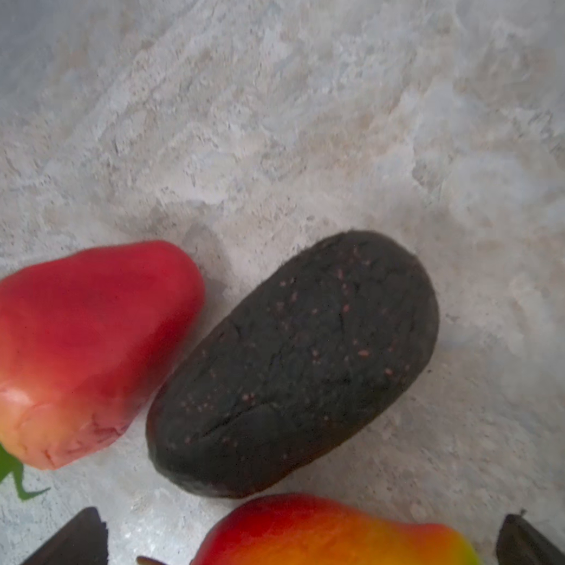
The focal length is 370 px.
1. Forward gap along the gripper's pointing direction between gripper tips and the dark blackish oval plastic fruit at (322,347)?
1.7 centimeters
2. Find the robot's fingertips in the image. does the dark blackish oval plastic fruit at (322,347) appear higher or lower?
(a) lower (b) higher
b
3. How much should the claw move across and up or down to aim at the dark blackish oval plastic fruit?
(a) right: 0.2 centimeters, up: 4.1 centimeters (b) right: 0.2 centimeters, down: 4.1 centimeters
a
